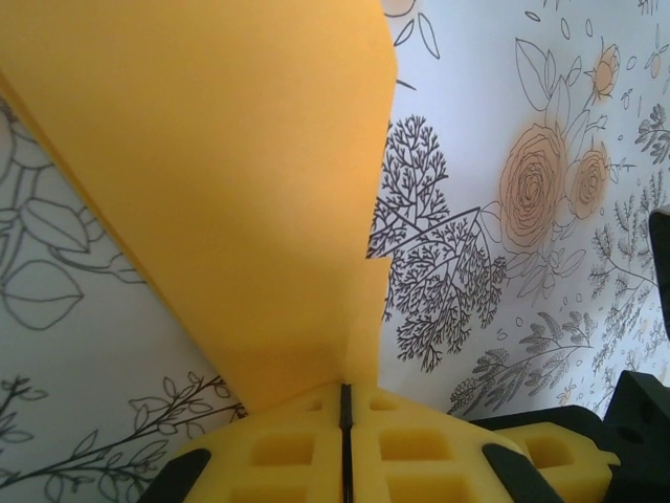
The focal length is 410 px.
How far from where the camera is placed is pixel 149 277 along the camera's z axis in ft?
0.209

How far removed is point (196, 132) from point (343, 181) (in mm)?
31

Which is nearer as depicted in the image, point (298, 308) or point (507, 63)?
point (298, 308)

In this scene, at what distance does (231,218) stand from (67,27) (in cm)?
3.3

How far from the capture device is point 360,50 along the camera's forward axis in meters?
0.079

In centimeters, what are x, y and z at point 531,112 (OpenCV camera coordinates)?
(5.7, -4.1, 12.0)

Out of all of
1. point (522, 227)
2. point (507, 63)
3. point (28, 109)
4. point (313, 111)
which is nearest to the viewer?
point (28, 109)

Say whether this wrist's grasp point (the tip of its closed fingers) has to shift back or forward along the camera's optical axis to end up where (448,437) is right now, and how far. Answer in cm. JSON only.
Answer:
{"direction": "back", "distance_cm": 2.7}

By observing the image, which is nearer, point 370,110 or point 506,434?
point 370,110

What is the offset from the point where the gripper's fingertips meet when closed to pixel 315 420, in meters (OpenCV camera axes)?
(-0.006, -0.004, -0.021)

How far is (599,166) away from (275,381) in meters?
0.148

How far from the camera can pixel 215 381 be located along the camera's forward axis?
0.076m

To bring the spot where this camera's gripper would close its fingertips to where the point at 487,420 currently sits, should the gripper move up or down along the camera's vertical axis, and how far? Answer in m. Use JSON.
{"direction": "down", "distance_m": 0.018}

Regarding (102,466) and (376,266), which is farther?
(376,266)

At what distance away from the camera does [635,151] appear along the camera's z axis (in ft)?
0.577

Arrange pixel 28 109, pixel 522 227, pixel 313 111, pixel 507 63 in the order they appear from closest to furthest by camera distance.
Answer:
pixel 28 109
pixel 313 111
pixel 507 63
pixel 522 227

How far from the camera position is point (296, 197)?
0.248 feet

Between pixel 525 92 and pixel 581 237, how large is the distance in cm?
7.3

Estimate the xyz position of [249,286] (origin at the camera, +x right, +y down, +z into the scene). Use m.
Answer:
(-0.016, 0.006, 0.073)

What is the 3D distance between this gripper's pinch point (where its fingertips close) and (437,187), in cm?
5.6

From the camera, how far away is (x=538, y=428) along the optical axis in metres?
0.114

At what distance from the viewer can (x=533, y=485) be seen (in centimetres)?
5.4

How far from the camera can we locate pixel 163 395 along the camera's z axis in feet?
0.229

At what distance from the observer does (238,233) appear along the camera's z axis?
70 millimetres

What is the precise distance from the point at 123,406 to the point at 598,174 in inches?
6.80

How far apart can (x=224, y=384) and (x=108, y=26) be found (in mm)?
60

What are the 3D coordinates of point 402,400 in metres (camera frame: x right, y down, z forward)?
(0.013, 0.029, 0.080)
